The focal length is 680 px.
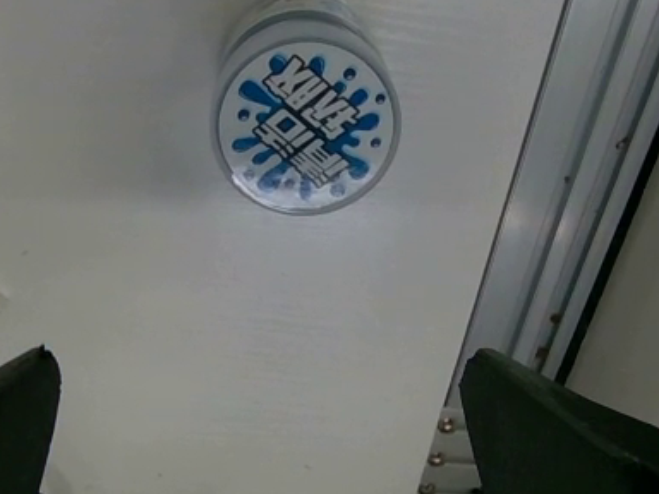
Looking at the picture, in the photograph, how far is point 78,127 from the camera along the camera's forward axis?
0.287m

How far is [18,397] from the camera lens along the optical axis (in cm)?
11.8

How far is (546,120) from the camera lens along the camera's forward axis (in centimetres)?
31.9

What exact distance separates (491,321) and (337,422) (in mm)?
104

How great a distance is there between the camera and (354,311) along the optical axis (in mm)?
349

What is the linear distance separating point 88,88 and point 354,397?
215mm

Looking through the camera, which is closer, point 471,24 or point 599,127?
point 471,24

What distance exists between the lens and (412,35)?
281 mm

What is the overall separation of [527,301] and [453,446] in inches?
4.46

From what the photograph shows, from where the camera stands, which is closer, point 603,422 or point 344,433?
point 603,422

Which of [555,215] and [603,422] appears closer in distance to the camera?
[603,422]

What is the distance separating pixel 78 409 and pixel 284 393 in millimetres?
116

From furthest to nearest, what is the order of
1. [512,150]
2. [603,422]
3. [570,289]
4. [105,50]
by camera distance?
[570,289], [512,150], [105,50], [603,422]

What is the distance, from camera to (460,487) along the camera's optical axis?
44.4cm

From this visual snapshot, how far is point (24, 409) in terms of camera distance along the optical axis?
121mm

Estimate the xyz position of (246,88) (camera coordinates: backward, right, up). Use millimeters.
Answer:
(-216, -27, 51)

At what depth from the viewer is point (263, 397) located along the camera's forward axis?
0.373m

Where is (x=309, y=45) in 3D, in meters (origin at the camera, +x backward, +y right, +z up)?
(-0.211, -0.006, 0.062)

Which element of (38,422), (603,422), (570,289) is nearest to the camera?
(603,422)

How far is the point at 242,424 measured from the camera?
38.3 centimetres

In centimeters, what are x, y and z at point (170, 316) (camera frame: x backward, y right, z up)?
(-34.0, -8.2, -3.6)

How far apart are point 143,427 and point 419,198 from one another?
0.669 feet

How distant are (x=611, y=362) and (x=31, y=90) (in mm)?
339
